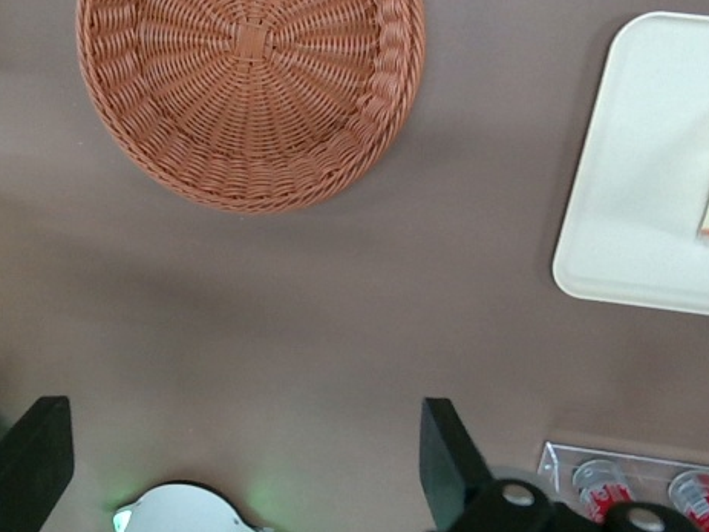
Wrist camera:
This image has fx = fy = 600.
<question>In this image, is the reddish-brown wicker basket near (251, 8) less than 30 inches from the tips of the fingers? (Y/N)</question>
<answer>Y.</answer>
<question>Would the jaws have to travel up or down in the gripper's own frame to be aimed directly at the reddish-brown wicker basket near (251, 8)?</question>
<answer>Up.</answer>
